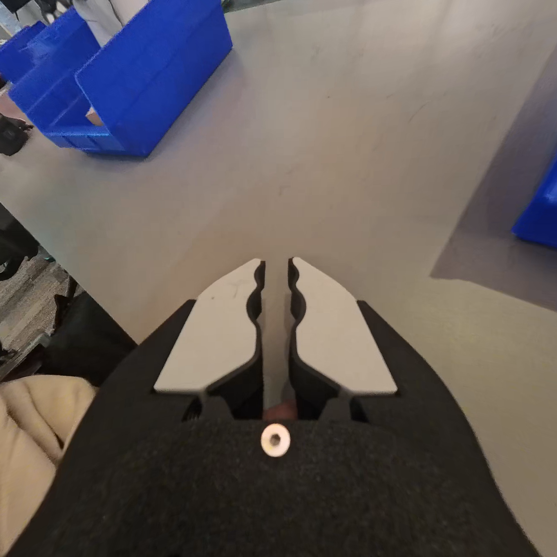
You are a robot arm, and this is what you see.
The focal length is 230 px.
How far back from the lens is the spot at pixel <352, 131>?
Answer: 223 millimeters.
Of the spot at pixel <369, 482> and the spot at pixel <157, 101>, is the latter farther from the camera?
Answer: Yes.
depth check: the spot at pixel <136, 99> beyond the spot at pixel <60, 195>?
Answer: No.
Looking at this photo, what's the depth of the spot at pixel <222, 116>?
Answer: 316 millimeters.
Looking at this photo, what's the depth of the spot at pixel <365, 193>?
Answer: 189 millimeters.
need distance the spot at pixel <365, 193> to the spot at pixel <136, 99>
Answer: 323 millimeters.
